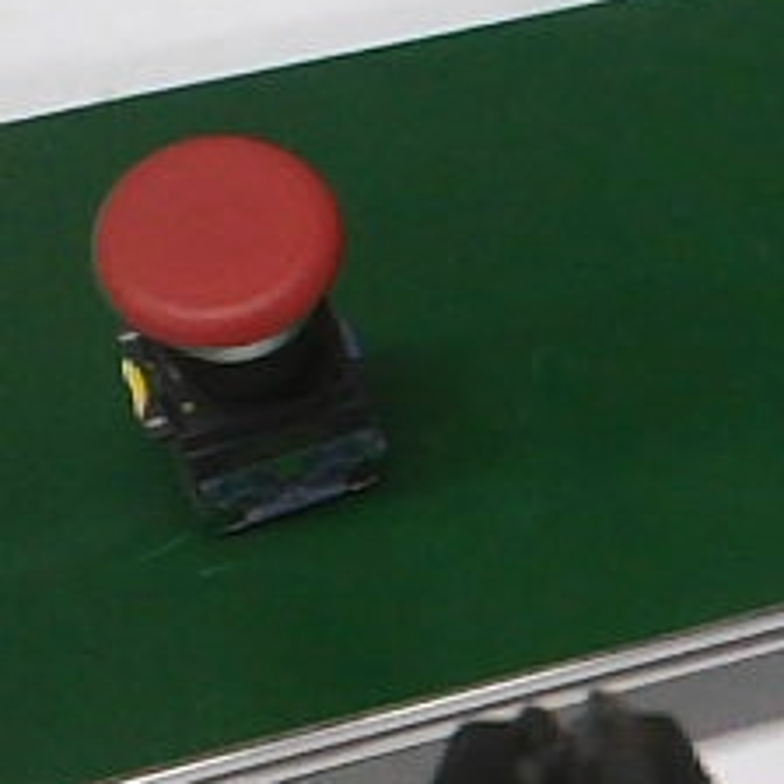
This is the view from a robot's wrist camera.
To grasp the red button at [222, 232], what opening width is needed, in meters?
0.036 m.
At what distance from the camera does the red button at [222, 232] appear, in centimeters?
25.7 cm.
